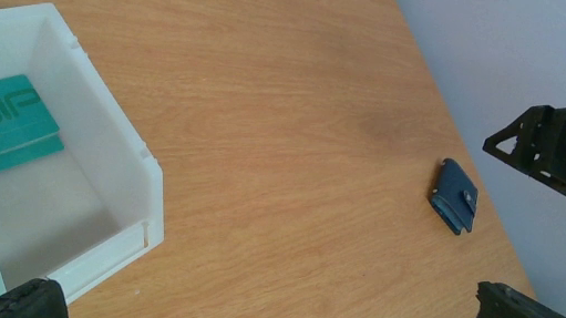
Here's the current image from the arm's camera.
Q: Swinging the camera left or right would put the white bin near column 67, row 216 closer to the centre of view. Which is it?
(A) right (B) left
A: (B)
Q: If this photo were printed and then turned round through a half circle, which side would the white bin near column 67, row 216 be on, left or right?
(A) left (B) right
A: (B)
